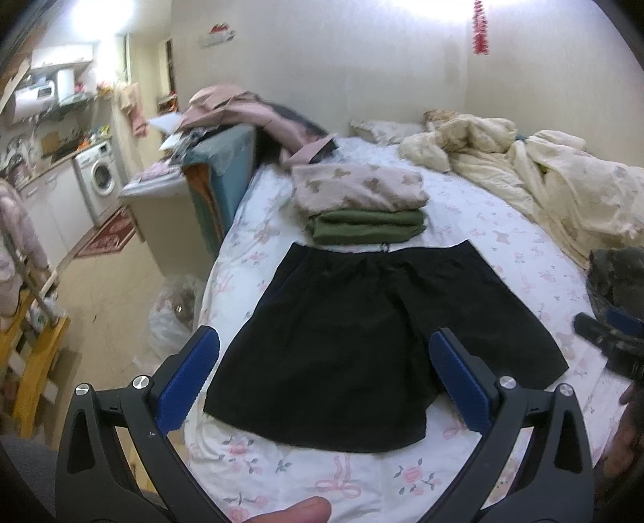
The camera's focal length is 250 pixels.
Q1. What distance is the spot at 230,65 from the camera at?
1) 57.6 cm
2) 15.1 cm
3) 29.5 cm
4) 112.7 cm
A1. 4) 112.7 cm

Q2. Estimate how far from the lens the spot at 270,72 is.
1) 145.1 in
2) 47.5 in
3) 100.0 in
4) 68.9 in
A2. 2) 47.5 in

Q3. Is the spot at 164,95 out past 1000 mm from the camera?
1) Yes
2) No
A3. 1) Yes

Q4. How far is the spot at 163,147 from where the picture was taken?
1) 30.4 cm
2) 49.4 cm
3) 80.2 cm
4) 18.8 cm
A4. 3) 80.2 cm

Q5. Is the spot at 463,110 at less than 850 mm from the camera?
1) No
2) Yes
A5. 1) No

